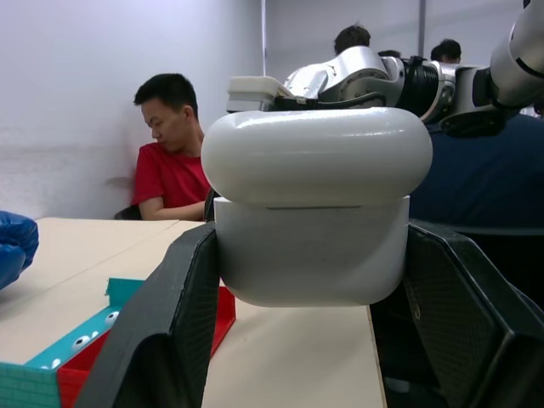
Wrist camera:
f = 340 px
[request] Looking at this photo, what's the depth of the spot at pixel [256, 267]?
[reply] About 0.087 m
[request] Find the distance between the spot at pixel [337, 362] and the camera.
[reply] About 0.280 m
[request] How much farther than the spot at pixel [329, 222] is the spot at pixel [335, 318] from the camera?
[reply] About 0.267 m
